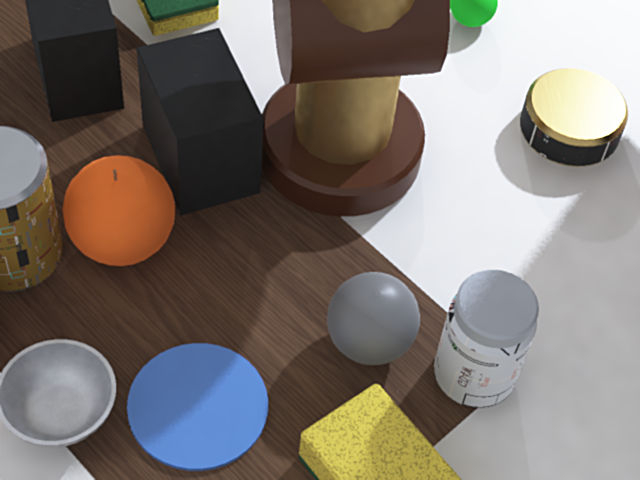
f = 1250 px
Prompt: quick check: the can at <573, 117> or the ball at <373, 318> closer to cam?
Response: Closer: the ball

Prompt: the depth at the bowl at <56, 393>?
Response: It's about 88.0 cm away.

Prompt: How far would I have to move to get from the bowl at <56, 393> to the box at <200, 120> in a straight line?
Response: roughly 22.1 cm

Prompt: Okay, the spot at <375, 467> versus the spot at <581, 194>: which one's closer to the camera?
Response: The closer one is the spot at <375, 467>.

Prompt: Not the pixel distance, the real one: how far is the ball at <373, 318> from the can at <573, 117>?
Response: Approximately 27.6 cm.

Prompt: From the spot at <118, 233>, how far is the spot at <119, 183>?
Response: That's roughly 3.6 cm.

